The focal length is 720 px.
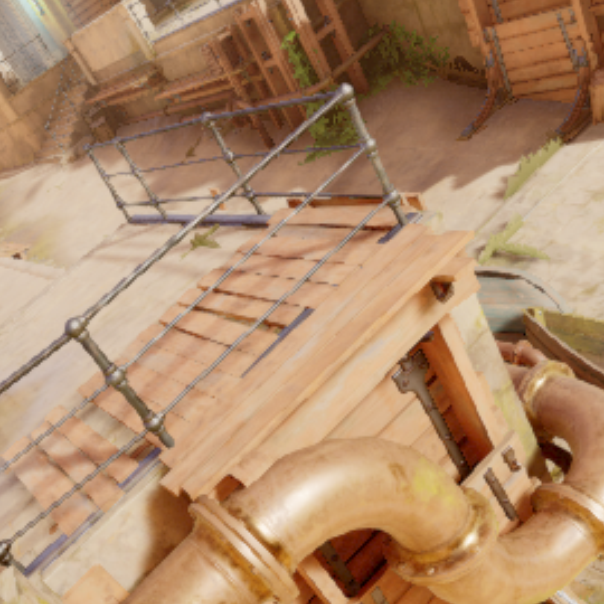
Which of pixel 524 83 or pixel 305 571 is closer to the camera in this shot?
pixel 305 571

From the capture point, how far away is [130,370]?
17.7ft

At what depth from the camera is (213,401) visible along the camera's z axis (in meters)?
4.37

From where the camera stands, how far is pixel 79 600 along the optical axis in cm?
382

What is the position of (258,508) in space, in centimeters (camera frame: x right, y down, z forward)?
(-22, 105, 344)

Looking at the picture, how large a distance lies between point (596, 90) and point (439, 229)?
887 cm

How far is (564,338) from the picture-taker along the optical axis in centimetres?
864

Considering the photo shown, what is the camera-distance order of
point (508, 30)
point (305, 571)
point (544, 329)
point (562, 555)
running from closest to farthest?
1. point (305, 571)
2. point (562, 555)
3. point (544, 329)
4. point (508, 30)

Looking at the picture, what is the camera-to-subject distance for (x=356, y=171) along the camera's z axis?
15677mm

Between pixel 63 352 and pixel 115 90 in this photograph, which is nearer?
pixel 63 352

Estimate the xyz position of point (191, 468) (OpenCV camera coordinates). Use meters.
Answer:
(-0.62, 0.94, 3.84)

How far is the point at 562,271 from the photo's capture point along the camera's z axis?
10643mm

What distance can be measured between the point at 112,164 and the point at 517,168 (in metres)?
13.6

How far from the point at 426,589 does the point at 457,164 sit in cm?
1024

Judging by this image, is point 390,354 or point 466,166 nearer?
point 390,354

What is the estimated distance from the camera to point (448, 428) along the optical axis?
529cm

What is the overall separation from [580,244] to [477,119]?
457cm

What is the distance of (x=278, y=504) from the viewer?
3469mm

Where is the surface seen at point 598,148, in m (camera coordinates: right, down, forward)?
(4.75, -2.29, 12.59)

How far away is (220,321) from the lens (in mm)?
5315

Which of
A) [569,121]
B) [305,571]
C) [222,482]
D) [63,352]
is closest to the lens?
[222,482]

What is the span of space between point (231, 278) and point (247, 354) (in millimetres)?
1335

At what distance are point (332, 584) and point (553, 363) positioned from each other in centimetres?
303
